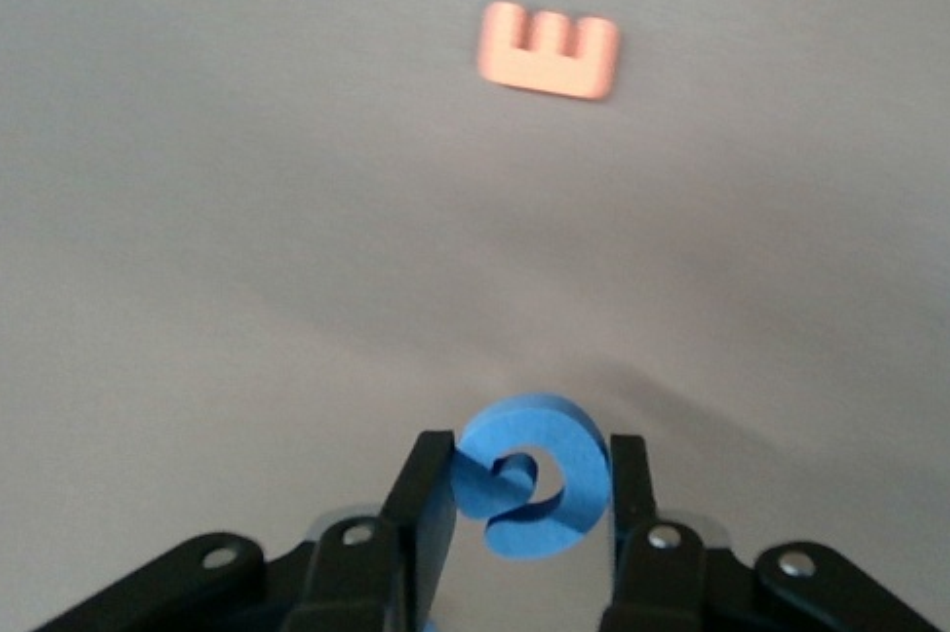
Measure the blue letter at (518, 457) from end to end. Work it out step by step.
Physical size: about 3.2 cm
Endpoints: (480, 411), (582, 535)
Size in the image = sqrt((582 - 480)^2 + (535 - 411)^2) = 161 px
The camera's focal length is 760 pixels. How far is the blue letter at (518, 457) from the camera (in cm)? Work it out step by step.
Distance = focal length * physical size / size in the image = 760 * 3.2 / 161 = 15.1 cm
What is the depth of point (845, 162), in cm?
19.5
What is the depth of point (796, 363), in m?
0.20
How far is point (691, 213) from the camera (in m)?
0.20
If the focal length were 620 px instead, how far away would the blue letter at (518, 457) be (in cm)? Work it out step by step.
Distance = focal length * physical size / size in the image = 620 * 3.2 / 161 = 12.3 cm
